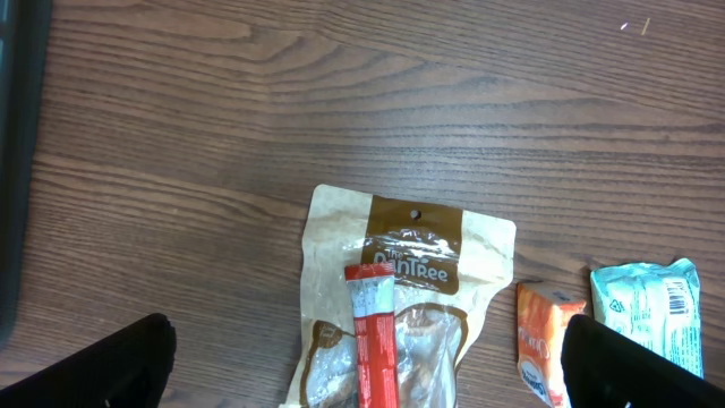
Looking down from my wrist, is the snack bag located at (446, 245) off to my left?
No
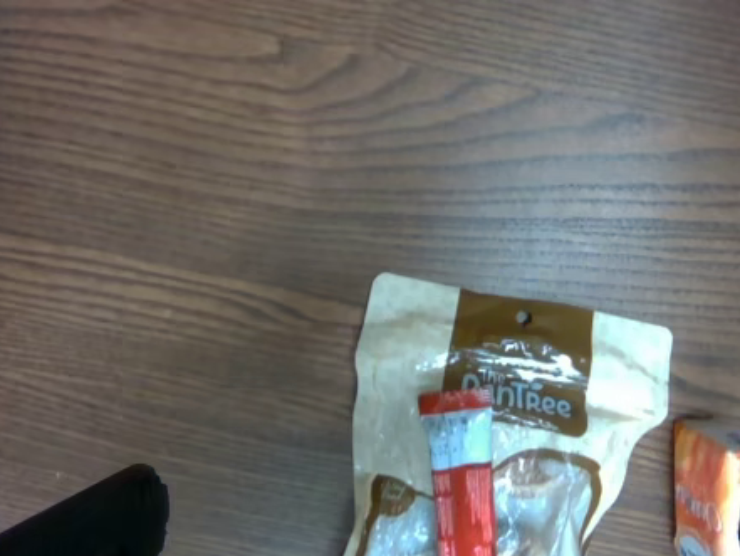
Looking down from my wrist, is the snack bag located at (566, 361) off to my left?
No
